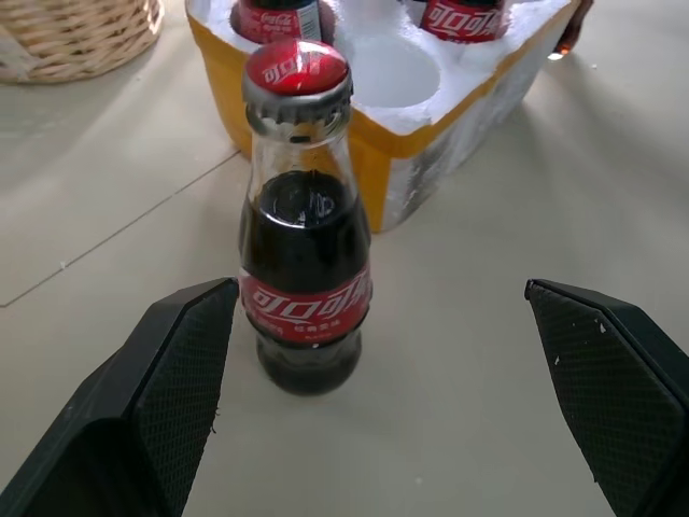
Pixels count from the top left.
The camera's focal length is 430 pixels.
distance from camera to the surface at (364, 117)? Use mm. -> 203 mm
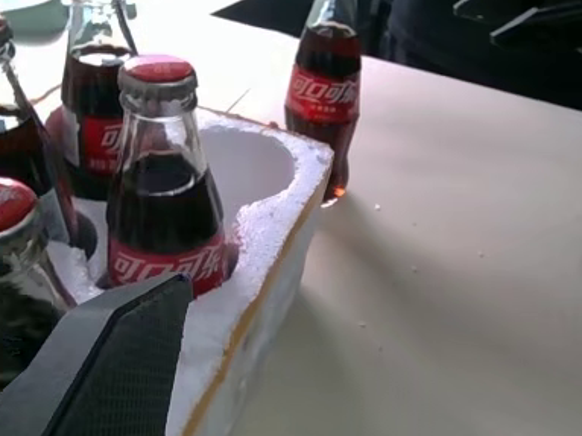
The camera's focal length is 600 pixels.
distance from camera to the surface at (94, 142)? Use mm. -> 314 mm
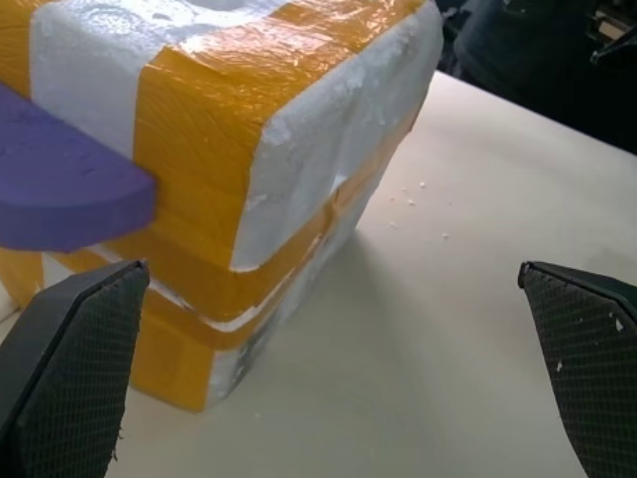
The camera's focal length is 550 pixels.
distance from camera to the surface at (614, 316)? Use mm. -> 79 mm
